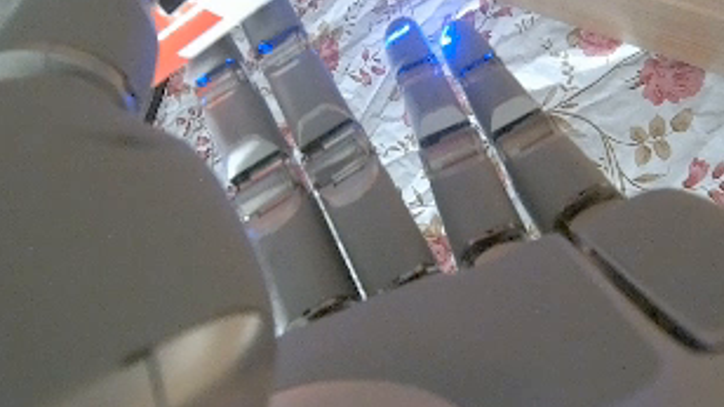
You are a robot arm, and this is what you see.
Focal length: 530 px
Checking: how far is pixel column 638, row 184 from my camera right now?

53 cm

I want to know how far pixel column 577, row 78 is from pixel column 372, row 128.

27 cm

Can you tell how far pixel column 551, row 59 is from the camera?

59 cm

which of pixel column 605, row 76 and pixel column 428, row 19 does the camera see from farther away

pixel column 428, row 19

